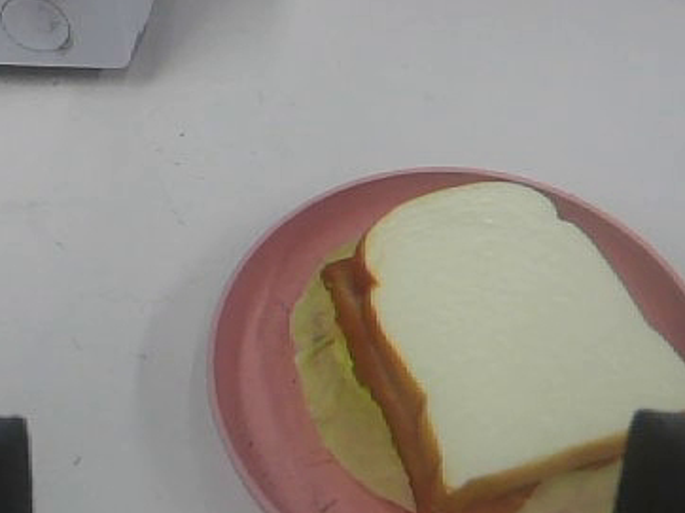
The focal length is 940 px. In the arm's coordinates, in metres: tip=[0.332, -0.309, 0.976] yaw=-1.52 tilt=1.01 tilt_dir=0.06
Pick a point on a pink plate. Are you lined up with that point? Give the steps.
Pink plate: pixel (260, 424)
Spot straight below the gripper: below the picture
Gap right in the picture ≈ -0.023 m
Gap up in the picture ≈ 0.125 m
Picture right, in the arm's axes = (cos(yaw), sin(yaw)) = (cos(-1.52), sin(-1.52)) = (0.051, -0.999)
Picture up, in the arm's axes = (-sin(yaw), cos(yaw)) = (0.999, 0.051)
Move = gap right · picture right + gap up · picture up = -0.023 · (0.051, -0.999) + 0.125 · (0.999, 0.051) = (0.124, 0.029) m
New position = tip + move = (0.332, -0.309) + (0.124, 0.029) = (0.456, -0.280) m
Length of the move = √(0.124² + 0.029²) = 0.127 m
Lined up (within 0.02 m)? 0.127 ≥ 0.02, so no
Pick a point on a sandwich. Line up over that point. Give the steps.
Sandwich: pixel (506, 349)
Spot straight below the gripper: below the picture
Gap right in the picture ≈ 0.073 m
Gap up in the picture ≈ 0.135 m
Picture right, in the arm's axes = (cos(yaw), sin(yaw)) = (cos(-1.52), sin(-1.52)) = (0.051, -0.999)
Picture up, in the arm's axes = (-sin(yaw), cos(yaw)) = (0.999, 0.051)
Move = gap right · picture right + gap up · picture up = 0.073 · (0.051, -0.999) + 0.135 · (0.999, 0.051) = (0.139, -0.066) m
New position = tip + move = (0.332, -0.309) + (0.139, -0.066) = (0.471, -0.375) m
Length of the move = √(0.139² + (-0.066)²) = 0.154 m
Lined up before moving (within 0.02 m)? 0.154 ≥ 0.02, so no
